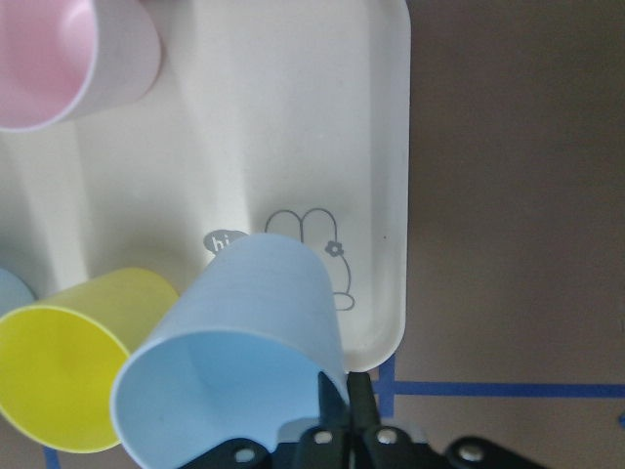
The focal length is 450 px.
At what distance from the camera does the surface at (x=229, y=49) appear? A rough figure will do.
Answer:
0.25m
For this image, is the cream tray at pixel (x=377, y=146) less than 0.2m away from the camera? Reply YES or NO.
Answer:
NO
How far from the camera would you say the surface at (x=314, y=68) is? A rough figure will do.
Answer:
0.25m
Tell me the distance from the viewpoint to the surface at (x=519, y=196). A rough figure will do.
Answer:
0.26m
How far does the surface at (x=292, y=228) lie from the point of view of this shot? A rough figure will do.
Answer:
0.27m
